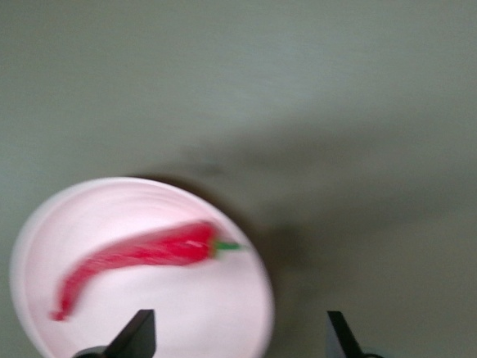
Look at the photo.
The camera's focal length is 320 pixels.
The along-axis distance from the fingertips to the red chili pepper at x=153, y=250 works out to 7 cm.
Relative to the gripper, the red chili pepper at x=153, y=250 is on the left.
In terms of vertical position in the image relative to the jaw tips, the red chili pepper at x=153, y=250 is further up.
